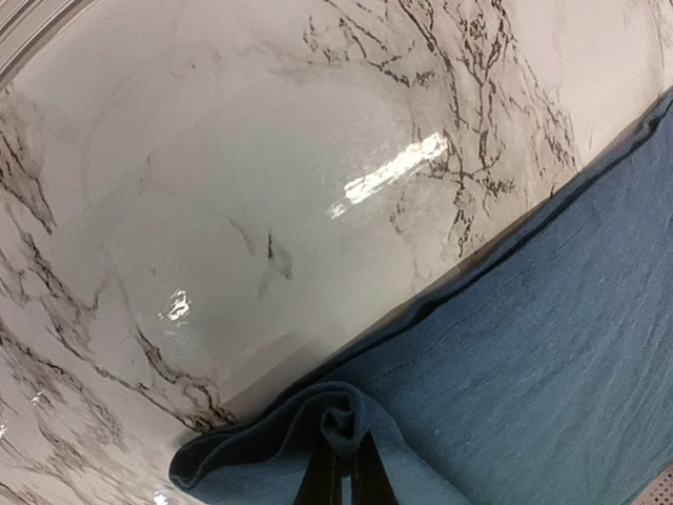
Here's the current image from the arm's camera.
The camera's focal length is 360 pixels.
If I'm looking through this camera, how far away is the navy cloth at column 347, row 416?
About 10.6 centimeters
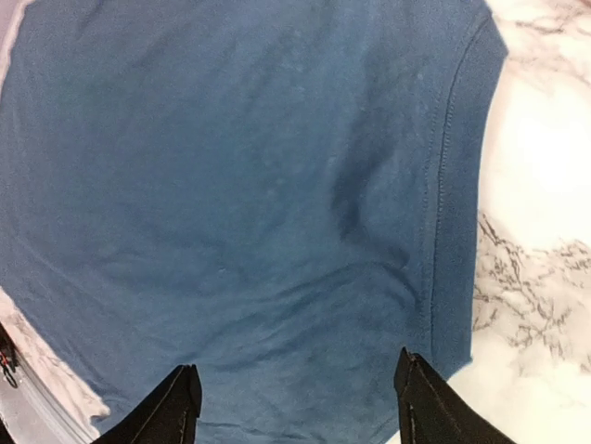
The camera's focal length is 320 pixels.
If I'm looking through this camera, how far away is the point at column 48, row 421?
About 35.1 centimeters
